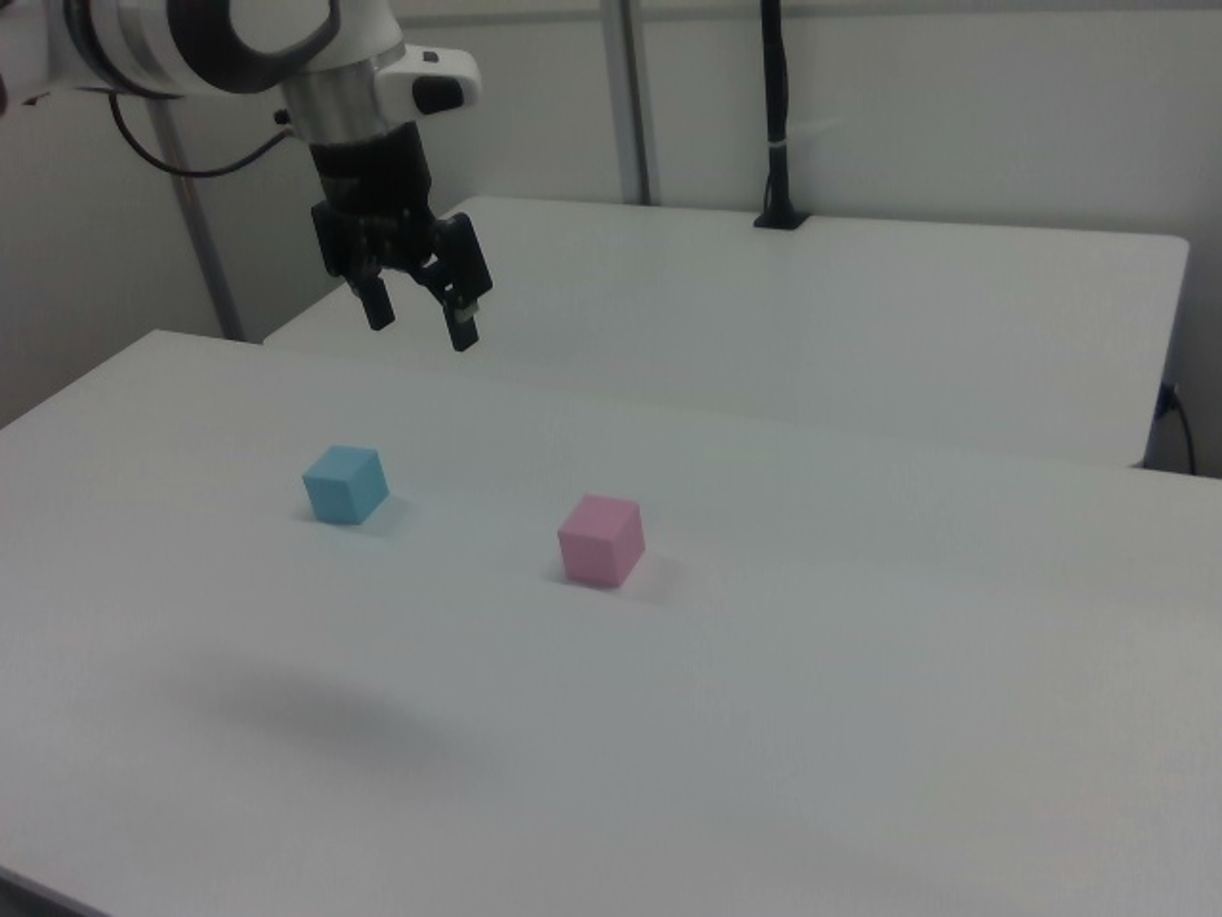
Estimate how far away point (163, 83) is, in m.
0.684
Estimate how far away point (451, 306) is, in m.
0.833
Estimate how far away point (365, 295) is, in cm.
89.4
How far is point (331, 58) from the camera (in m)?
0.731
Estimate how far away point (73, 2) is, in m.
0.679
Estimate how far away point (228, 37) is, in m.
0.647
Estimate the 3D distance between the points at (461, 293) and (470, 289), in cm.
0.8
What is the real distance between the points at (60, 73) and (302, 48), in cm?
15.0
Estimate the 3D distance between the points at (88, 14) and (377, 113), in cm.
17.6
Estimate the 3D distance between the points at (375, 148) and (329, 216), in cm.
10.5
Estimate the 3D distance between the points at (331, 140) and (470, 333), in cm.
17.0
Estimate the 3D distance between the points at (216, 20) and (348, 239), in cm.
26.0
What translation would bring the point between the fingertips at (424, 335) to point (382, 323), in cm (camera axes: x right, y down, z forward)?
-3.7, -1.1, 2.2
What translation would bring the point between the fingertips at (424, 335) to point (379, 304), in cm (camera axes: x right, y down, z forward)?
-3.8, -2.5, 1.4
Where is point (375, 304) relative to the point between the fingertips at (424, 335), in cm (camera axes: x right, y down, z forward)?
-4.0, -2.5, 1.1
